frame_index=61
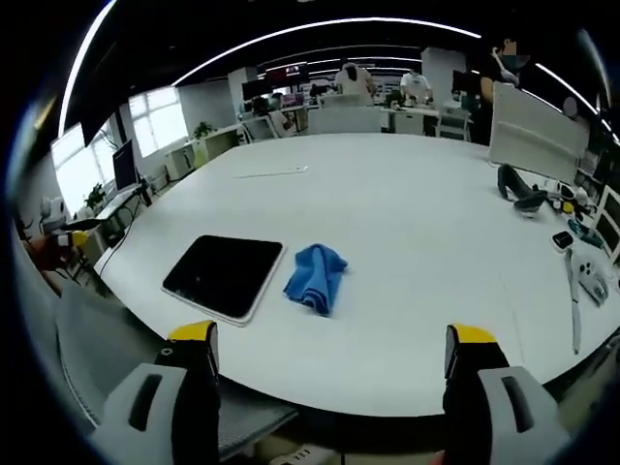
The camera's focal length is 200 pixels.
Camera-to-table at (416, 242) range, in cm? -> 32.4 cm.
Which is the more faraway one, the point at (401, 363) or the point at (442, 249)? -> The point at (442, 249).
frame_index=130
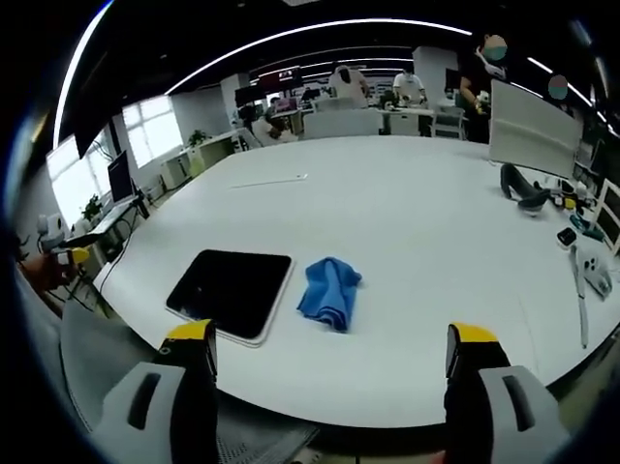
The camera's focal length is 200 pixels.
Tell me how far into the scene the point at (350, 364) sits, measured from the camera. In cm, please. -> 19.6 cm.
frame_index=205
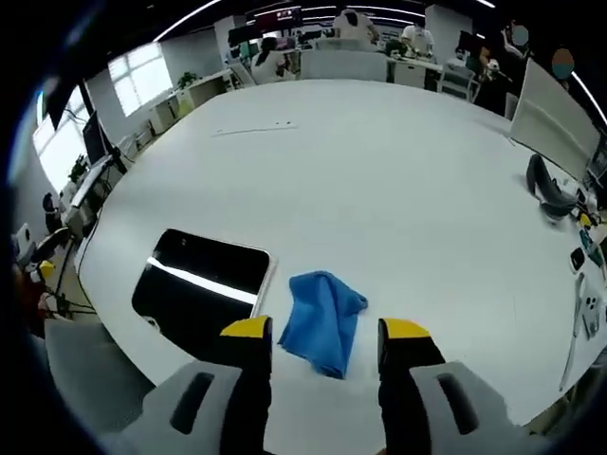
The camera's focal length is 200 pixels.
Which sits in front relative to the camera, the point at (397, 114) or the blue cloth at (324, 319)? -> The blue cloth at (324, 319).
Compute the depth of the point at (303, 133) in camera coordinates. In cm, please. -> 41.2 cm.
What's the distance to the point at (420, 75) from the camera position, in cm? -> 174.7 cm.
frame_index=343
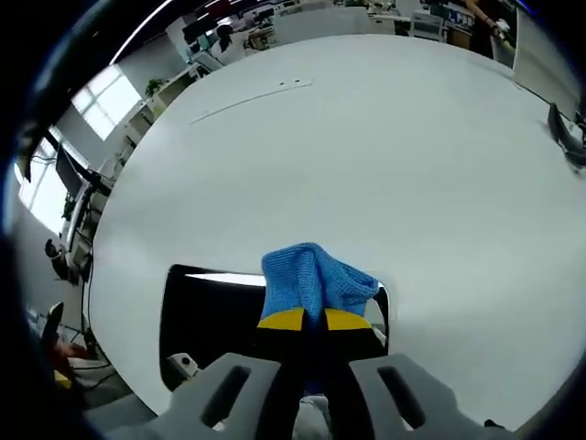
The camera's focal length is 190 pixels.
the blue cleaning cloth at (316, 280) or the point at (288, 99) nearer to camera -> The blue cleaning cloth at (316, 280).
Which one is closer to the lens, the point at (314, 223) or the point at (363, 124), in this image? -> The point at (314, 223).
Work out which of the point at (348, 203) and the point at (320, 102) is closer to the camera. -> The point at (348, 203).
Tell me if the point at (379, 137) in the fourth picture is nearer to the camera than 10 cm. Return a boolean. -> False
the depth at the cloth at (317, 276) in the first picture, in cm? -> 26.2 cm.
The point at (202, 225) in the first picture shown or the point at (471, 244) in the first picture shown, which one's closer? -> The point at (471, 244) in the first picture shown.
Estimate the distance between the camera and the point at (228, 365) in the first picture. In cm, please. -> 19.8 cm.
